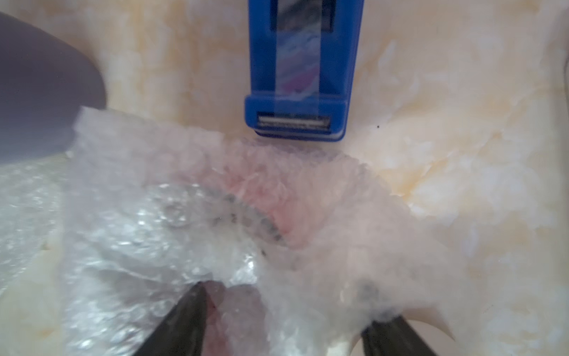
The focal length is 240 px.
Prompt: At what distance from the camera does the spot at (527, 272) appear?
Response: 17 centimetres

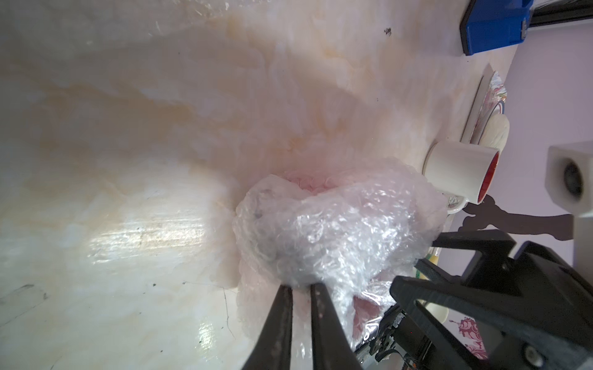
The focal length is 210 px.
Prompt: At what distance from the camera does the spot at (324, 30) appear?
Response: 15 centimetres

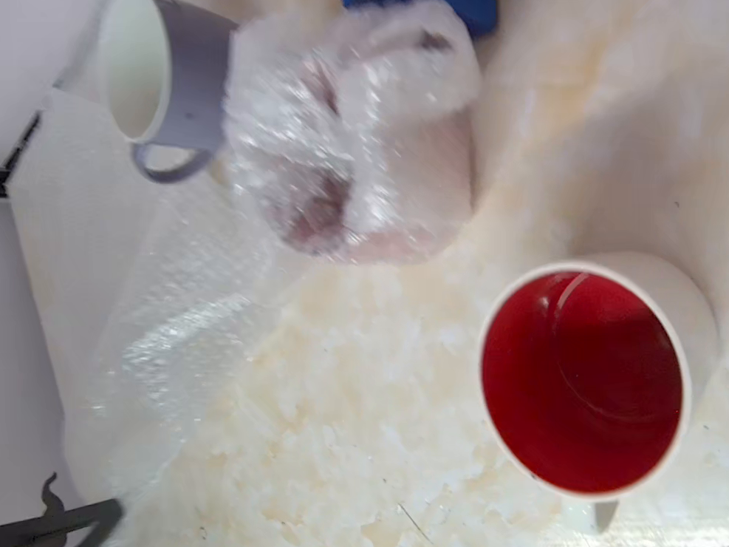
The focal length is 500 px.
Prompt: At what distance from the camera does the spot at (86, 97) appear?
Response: 63 centimetres

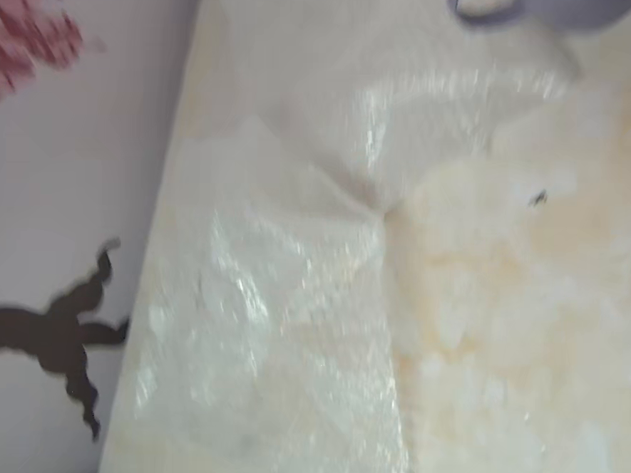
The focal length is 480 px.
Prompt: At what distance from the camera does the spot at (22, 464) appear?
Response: 70 centimetres

